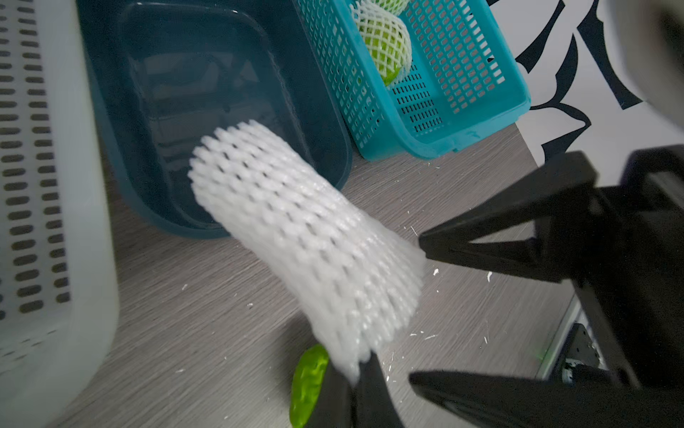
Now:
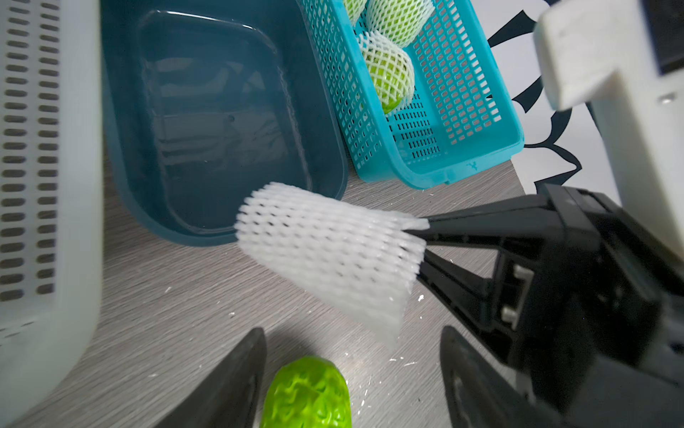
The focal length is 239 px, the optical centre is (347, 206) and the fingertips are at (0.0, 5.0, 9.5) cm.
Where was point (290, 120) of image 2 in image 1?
[287, 106]
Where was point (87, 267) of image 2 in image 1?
[100, 272]
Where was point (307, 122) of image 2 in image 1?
[305, 106]
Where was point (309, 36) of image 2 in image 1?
[298, 13]
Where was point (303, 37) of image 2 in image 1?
[291, 15]
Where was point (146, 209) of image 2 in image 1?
[152, 207]
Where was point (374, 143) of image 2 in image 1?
[376, 119]
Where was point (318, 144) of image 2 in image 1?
[318, 127]
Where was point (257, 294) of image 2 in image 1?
[272, 282]
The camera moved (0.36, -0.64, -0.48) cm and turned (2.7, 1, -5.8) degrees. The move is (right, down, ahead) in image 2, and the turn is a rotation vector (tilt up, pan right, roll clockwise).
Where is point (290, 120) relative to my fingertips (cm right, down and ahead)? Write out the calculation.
Match in image 1: (287, 106)
Lens distortion: small
Corrected for the turn = (287, 106) rotated by (-2.7, -1, 5.8) degrees = (293, 113)
Shift in y = 113 - 120 = -7 px, too small to triangulate
Depth by eye ≈ 27.5 cm
Right of the camera ≈ -6.6 cm
Down from the camera ≈ -9.2 cm
Offset = (right, down, depth) - fingertips = (-6.6, -9.2, 27.5) - (0.0, 5.0, 9.5) = (-6.6, -14.2, 18.0) cm
Between the fingers? no
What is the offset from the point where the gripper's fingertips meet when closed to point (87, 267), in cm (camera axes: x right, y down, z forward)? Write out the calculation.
Match in image 1: (100, 272)
Lens distortion: small
Corrected for the turn = (100, 272) rotated by (-2.7, -1, 5.8) degrees = (82, 259)
Shift in y = 259 - 267 = -8 px, too small to triangulate
Depth by eye ≈ 10.0 cm
Right of the camera ≈ -10.9 cm
Down from the camera ≈ 2.4 cm
Offset = (right, down, depth) - fingertips = (-10.9, 2.4, 10.0) - (0.0, 5.0, 9.5) = (-10.9, -2.6, 0.5) cm
Between the fingers? no
